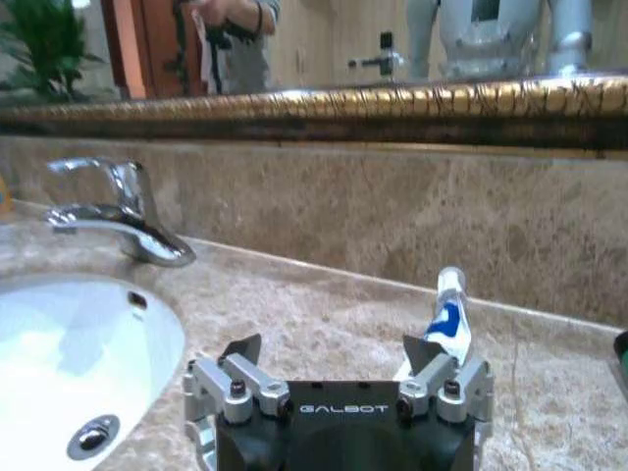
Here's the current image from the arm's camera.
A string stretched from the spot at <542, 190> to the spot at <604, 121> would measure 6.2 cm.
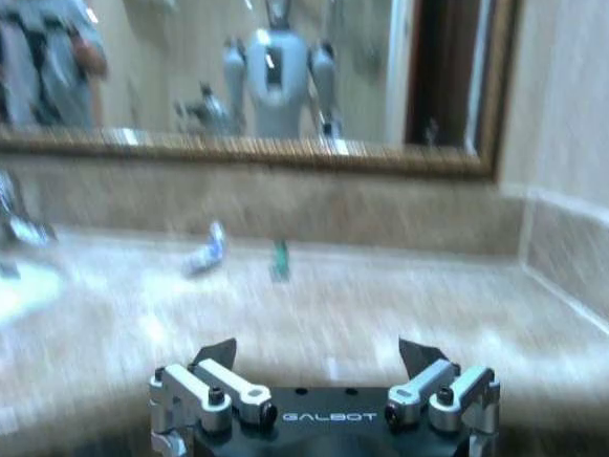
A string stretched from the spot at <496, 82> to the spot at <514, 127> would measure 8.7 cm.
